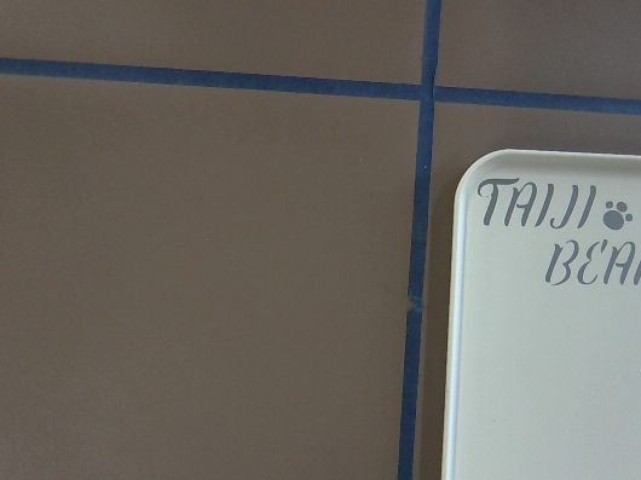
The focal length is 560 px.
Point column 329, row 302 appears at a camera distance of 36.4 centimeters.
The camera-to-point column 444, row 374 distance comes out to 36.7 centimeters.
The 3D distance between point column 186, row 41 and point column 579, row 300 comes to 30.2 centimeters.
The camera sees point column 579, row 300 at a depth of 36.6 centimeters.
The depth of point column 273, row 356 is 36.5 centimeters.
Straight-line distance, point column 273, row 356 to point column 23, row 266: 16.8 centimeters.
